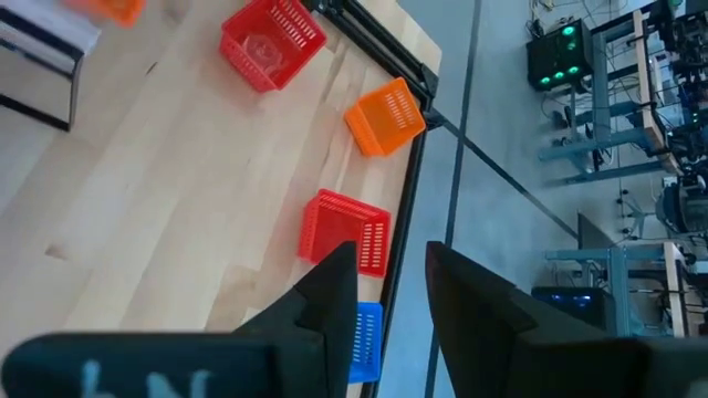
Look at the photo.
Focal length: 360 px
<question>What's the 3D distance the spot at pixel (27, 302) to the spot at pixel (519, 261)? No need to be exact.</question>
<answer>Around 2737 millimetres, point to point.</answer>
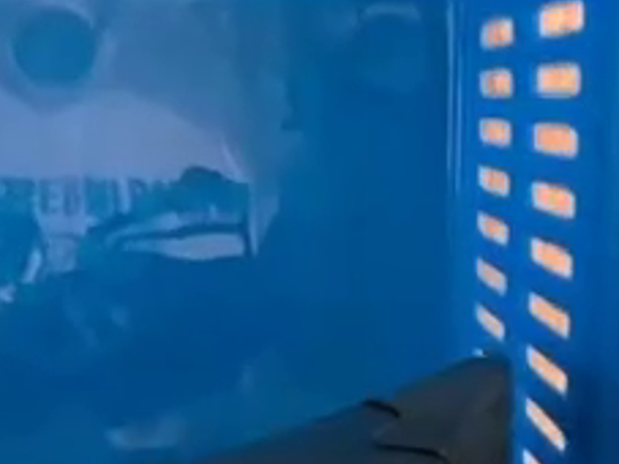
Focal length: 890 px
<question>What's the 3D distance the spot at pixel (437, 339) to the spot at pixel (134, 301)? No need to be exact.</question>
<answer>Around 59 millimetres, point to point.</answer>
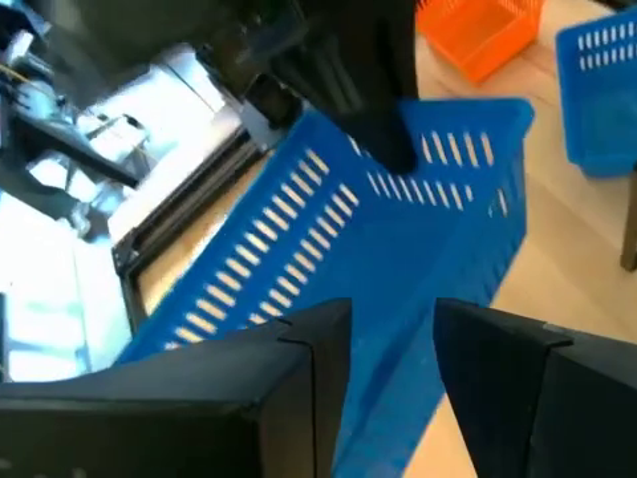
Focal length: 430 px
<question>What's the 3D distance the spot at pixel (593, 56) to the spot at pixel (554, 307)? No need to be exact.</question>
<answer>Around 258 millimetres, point to point.</answer>
